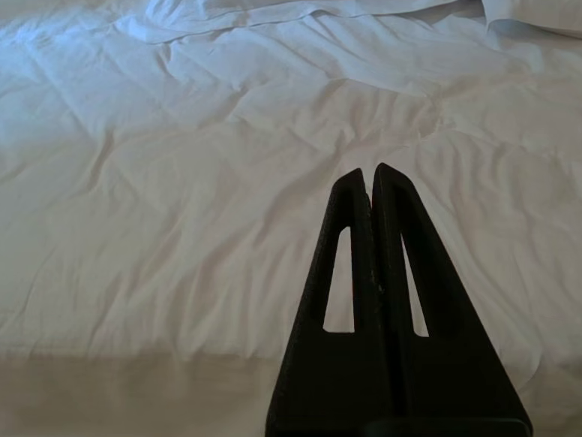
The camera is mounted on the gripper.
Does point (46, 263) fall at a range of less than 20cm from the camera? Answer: nope
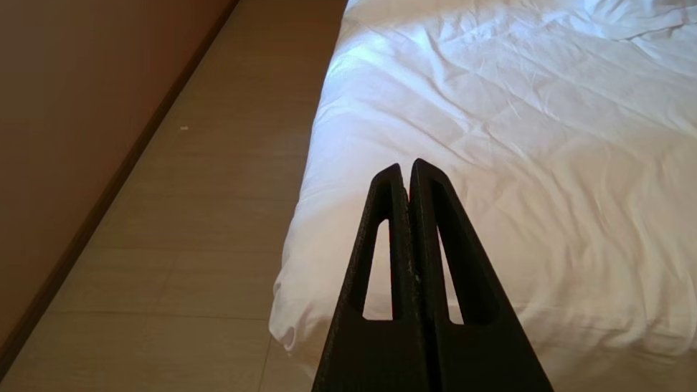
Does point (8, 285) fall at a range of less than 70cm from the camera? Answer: nope
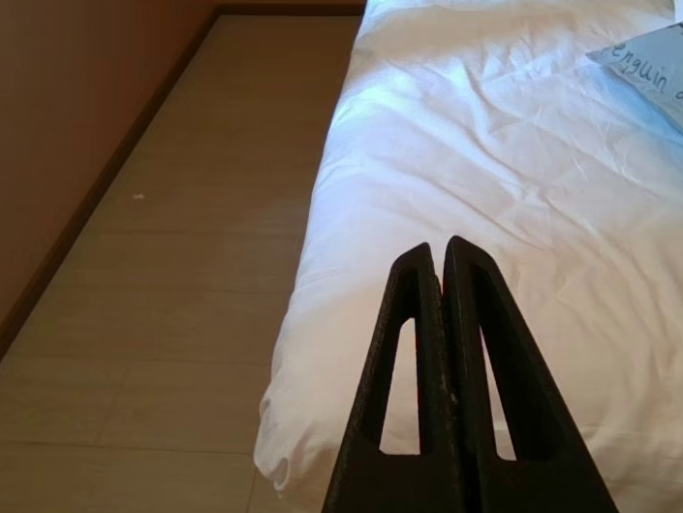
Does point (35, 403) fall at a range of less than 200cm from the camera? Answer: yep
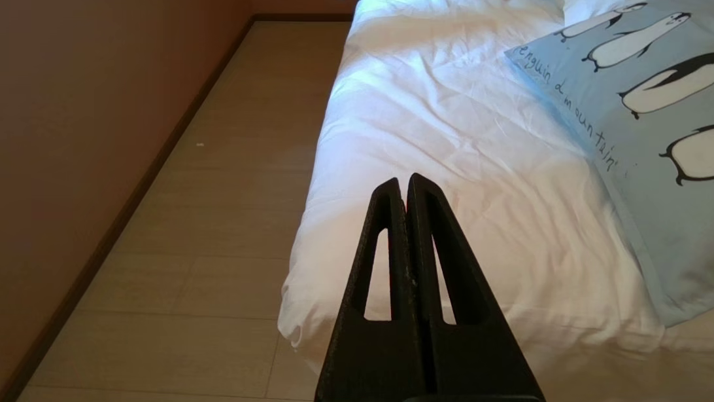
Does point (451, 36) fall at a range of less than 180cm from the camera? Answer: yep
